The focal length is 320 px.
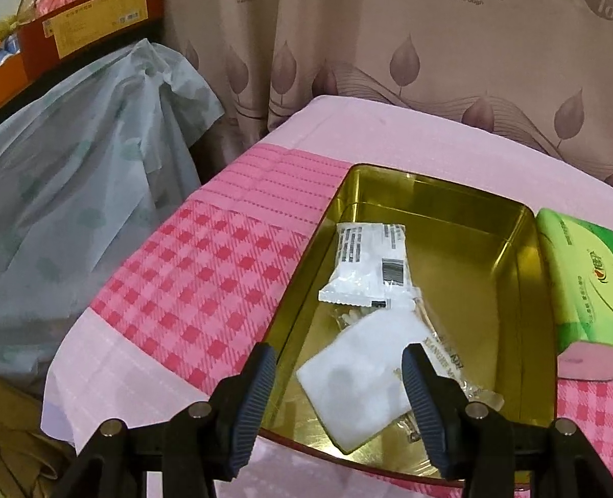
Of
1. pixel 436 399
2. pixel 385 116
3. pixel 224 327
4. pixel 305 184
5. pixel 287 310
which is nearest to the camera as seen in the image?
pixel 436 399

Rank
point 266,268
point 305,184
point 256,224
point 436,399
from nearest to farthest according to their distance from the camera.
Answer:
1. point 436,399
2. point 266,268
3. point 256,224
4. point 305,184

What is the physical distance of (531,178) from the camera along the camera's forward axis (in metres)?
0.345

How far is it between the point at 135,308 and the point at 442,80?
528mm

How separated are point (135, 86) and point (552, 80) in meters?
0.790

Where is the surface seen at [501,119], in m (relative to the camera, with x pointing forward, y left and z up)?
(0.412, -0.316, 0.221)

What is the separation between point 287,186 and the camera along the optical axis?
34.4 cm

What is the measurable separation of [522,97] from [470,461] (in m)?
0.524

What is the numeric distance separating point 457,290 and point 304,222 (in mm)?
155

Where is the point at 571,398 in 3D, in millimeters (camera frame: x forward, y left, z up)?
(154, -202, -114)

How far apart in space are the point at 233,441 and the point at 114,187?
2.258 feet

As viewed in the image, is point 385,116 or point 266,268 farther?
point 385,116

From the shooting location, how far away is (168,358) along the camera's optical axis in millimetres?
213

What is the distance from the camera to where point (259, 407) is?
89mm

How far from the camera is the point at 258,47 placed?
474 mm

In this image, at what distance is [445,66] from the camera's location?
0.408m

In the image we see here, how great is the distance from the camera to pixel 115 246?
2.028 ft

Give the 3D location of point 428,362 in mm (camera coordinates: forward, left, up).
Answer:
(96, -41, -39)

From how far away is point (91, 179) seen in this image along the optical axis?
0.556 meters

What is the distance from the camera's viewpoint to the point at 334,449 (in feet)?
0.532

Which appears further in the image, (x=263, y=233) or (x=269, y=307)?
(x=263, y=233)

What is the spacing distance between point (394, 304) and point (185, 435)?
5.91 inches
